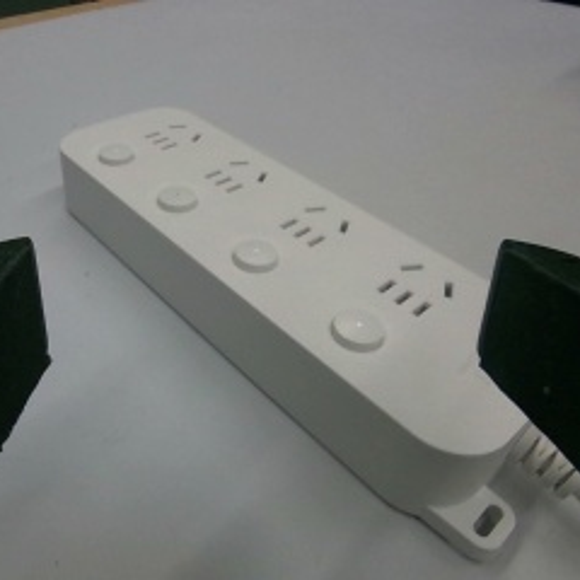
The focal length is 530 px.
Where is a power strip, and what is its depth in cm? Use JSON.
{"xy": [337, 308], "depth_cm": 15.6}
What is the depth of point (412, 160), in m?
0.29
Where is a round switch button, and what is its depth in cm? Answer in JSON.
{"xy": [358, 332], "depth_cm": 14.6}
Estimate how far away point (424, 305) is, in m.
0.16
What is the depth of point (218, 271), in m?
0.17
